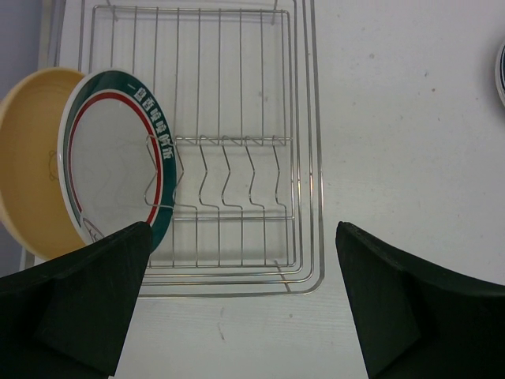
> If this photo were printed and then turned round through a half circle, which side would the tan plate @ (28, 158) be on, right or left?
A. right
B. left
A. right
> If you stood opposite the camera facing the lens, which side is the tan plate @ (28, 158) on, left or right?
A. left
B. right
B. right
